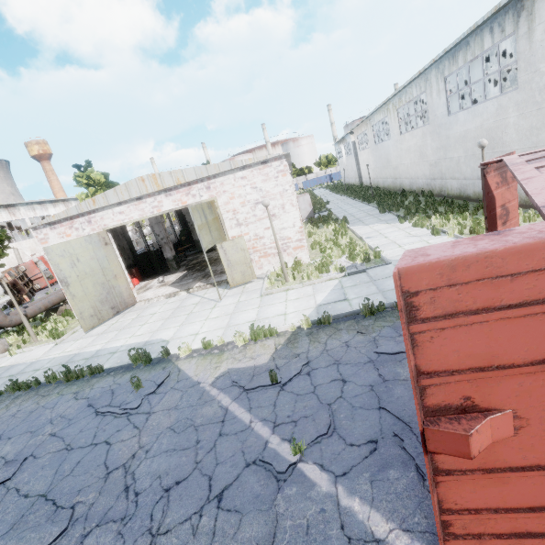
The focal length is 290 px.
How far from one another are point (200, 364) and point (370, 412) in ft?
15.2

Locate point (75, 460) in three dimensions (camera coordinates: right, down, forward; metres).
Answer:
(-3.77, 3.59, 5.86)

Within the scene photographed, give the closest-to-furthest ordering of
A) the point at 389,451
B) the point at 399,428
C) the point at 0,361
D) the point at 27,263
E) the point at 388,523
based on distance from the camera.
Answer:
the point at 388,523
the point at 389,451
the point at 399,428
the point at 0,361
the point at 27,263

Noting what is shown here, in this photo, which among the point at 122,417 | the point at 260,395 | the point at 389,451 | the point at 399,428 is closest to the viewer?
the point at 389,451

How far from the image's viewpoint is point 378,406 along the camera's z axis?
4.97 m

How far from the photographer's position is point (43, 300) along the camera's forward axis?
53.8 ft

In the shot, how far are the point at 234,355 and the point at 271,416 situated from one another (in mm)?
2609

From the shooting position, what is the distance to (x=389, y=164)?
94.2 feet

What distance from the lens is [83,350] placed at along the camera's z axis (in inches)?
444

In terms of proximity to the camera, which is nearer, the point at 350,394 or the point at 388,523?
the point at 388,523

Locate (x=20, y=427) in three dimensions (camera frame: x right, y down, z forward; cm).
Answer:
(-618, 378, 751)

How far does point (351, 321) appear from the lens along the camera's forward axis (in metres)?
7.79

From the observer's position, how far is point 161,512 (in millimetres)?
4344

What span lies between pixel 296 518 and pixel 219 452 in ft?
5.86

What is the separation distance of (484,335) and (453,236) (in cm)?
1135

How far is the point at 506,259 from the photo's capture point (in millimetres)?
1962

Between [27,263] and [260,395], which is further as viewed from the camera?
[27,263]

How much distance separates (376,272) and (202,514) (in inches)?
333

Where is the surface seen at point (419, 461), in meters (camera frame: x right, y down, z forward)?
(1.93, 2.46, 3.87)

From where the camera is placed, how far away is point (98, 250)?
45.1 ft

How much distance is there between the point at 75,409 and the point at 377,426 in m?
7.23

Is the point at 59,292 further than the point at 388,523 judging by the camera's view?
Yes

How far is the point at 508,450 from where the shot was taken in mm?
2498
